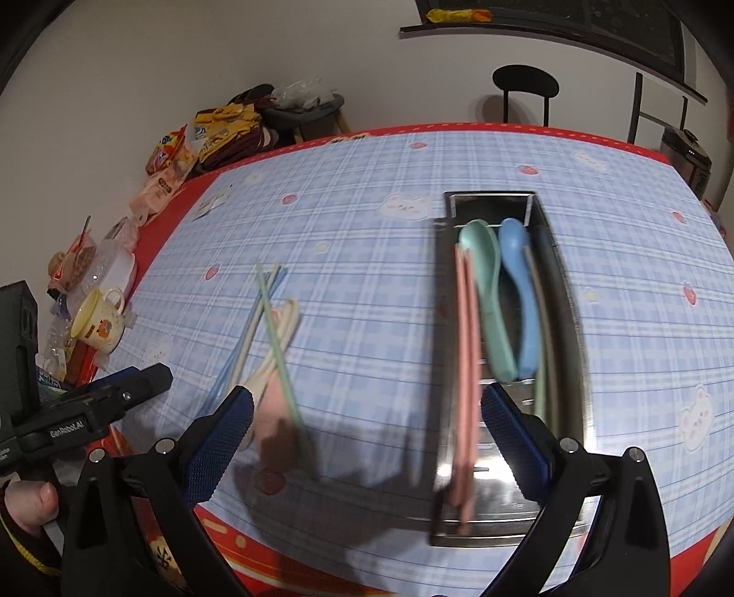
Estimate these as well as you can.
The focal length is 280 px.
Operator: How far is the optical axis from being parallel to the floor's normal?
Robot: 38 degrees
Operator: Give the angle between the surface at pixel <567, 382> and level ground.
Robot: 80 degrees
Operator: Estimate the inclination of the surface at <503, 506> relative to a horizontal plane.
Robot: 1 degree
